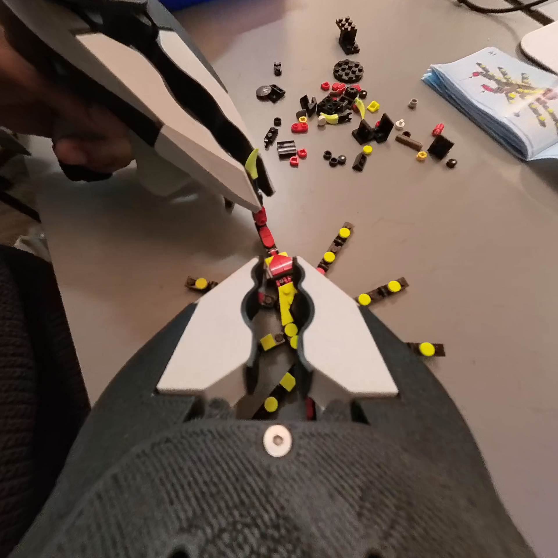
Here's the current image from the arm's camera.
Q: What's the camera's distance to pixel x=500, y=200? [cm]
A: Estimated at 19.9 cm.
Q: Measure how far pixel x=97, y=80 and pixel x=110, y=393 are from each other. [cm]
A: About 11.6 cm.
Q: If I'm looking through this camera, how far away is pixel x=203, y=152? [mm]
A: That's 119 mm.
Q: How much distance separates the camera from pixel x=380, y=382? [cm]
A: The camera is 6.6 cm from pixel x=380, y=382.
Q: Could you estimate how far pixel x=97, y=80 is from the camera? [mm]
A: The depth is 93 mm.
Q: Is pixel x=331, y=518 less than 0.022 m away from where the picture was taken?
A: No
